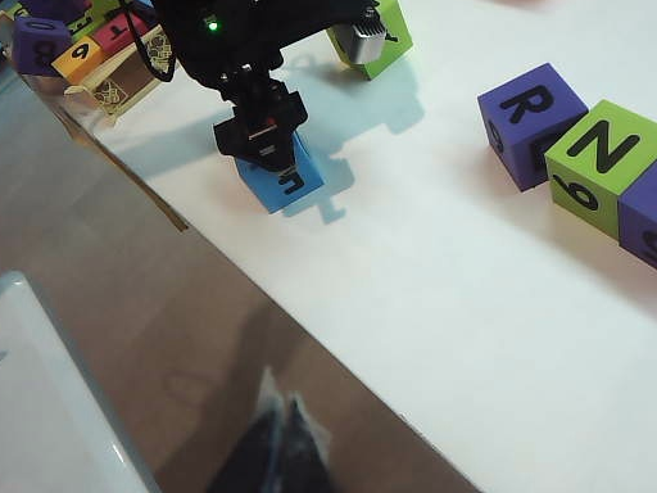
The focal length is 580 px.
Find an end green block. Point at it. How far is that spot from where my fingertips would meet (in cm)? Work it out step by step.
Where the fingertips would meet: at (282, 410), depth ≈ 9.6 cm
End green block: at (610, 147), depth ≈ 32.6 cm
Ahead = object depth − fingertip depth = 32.6 − 9.6 = 23.0 cm
Right of the fingertips ≈ 16.1 cm
Down from the fingertips ≈ -5.7 cm
Distance = √(ahead² + right² + down²) = √(23.0² + 16.1² + (-5.7)²) = 28.6 cm
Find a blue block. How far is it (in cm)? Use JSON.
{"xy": [273, 194], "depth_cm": 44.7}
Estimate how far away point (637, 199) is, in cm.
30.2
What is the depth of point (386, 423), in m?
1.09
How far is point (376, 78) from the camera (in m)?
0.51
